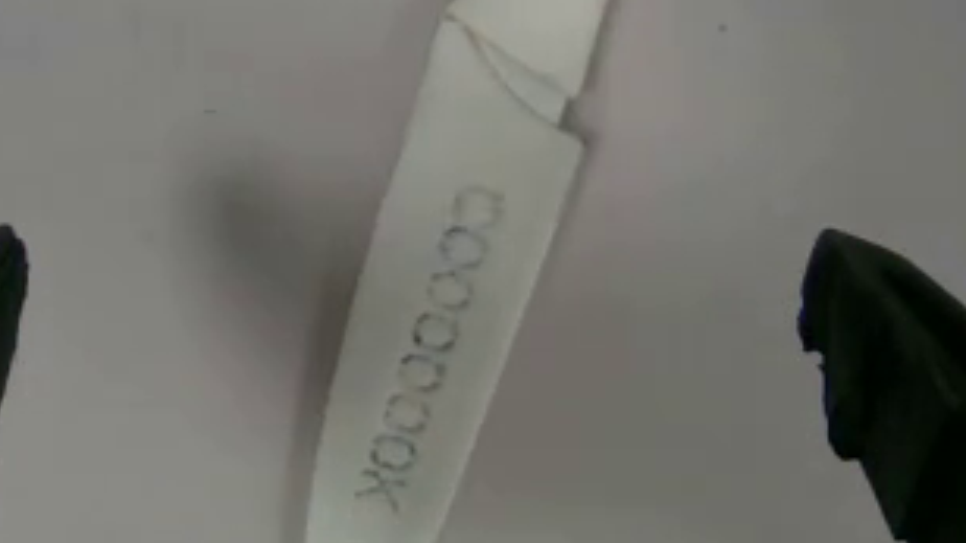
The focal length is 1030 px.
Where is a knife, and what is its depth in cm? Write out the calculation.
Location: (475, 193)
Endpoints: (396, 168), (558, 220)
Size in pixels = √((558 - 396)² + (220 - 168)²) = 170 px
Physical size ≈ 2.7 cm
Depth = focal length · physical size / size in pixels = 1030 · 2.7 / 170 = 16.4 cm
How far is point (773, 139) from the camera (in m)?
0.161
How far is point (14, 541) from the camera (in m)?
0.181
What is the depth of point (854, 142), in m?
0.161
